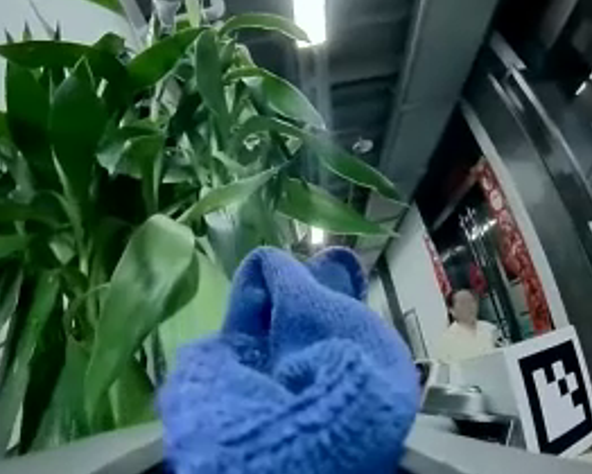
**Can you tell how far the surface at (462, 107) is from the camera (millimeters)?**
Approx. 2896 mm

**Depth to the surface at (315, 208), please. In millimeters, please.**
Approx. 462 mm

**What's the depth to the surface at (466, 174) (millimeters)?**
Approx. 3548 mm

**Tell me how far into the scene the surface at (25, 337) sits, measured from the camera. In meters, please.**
Approx. 0.189 m

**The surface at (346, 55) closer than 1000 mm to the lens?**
No

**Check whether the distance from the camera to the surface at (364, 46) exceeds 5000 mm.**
No

